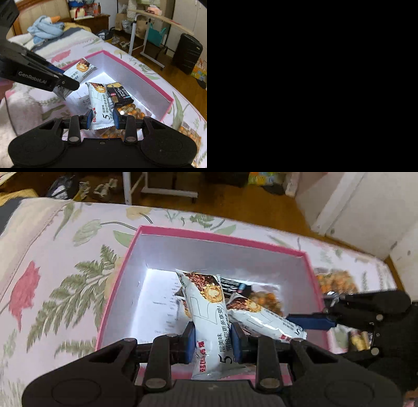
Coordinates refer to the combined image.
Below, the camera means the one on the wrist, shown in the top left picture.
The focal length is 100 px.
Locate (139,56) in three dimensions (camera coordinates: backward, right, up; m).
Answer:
(-1.207, 0.510, 0.455)

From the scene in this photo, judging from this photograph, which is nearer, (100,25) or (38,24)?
(38,24)

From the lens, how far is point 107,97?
0.544ft

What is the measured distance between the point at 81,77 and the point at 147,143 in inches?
6.05

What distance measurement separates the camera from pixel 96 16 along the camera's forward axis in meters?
0.920

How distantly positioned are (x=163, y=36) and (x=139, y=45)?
423 millimetres

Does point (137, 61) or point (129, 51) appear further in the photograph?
point (129, 51)

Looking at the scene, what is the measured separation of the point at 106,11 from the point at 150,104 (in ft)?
5.538

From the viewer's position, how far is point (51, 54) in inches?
21.74

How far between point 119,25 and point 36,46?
1386 millimetres

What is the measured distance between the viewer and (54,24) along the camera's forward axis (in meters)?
0.689

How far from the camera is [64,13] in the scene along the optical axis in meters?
0.846

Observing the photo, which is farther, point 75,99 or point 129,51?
point 129,51

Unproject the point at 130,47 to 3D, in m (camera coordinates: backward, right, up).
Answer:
(-0.913, 0.297, 0.443)

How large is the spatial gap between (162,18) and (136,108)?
796 millimetres

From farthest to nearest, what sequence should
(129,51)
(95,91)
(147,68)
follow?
(129,51) → (147,68) → (95,91)

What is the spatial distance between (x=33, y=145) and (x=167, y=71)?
1.370m

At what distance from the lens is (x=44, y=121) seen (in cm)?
28.0

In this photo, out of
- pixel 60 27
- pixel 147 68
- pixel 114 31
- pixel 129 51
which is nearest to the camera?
pixel 147 68

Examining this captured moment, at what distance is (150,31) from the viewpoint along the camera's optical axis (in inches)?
39.81

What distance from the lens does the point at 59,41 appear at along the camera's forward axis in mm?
673

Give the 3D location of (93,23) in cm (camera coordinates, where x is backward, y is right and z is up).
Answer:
(-95.8, -10.8, 80.2)

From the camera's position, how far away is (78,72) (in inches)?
6.93
